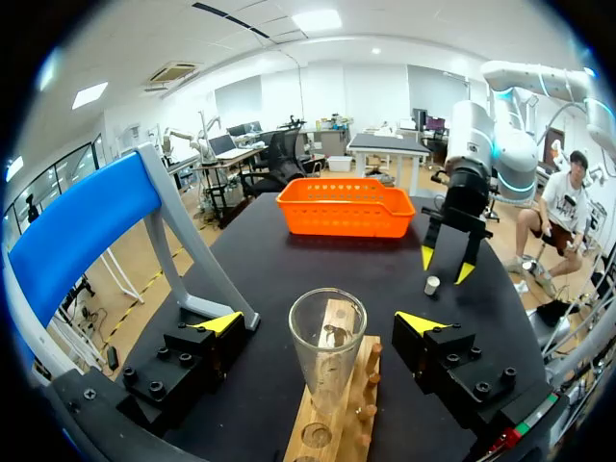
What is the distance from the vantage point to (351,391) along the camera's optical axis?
0.177m

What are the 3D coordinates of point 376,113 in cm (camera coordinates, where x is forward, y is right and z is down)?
(402.0, 141.2, -303.0)

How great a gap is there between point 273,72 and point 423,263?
579.3 cm

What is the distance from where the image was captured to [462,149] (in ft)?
0.866

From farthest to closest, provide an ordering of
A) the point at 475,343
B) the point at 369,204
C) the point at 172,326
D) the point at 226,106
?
the point at 226,106 → the point at 369,204 → the point at 172,326 → the point at 475,343

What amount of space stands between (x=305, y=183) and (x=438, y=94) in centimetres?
536.5

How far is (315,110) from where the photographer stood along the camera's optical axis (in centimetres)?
426.9

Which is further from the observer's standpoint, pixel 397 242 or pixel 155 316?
pixel 397 242

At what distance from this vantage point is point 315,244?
43.2 centimetres

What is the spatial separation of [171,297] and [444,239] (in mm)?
602

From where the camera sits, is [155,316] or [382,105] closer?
[155,316]

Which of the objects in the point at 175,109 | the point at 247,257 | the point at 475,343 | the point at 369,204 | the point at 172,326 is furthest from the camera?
the point at 175,109

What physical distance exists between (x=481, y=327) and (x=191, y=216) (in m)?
3.188

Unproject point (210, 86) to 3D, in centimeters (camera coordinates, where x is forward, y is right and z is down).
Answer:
(371.1, -285.4, -413.1)

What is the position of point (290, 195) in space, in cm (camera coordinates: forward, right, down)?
(48.9, -6.6, -11.0)

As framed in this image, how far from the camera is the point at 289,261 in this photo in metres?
0.394

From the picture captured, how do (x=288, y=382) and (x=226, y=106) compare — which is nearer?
(x=288, y=382)

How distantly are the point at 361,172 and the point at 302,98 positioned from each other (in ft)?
12.674

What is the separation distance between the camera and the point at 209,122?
98.77 inches

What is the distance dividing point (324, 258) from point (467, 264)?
0.258 m

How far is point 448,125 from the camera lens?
3.579 metres

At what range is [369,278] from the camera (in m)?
0.339

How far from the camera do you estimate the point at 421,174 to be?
3.217 metres
